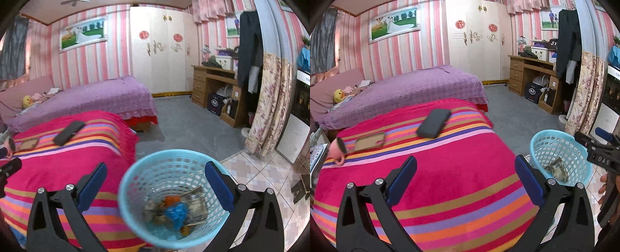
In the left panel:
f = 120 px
Prompt: Find the depth of the orange scrap located at (172, 199).
Response: 35 centimeters.

Prompt: Find the depth of the crumpled blue wrapper located at (177, 212).
Response: 29 centimeters.

Prompt: Find the depth of the point at (247, 137).
Response: 90 centimeters.

Prompt: Find the depth of the printed paper packet located at (195, 199).
Response: 31 centimeters.

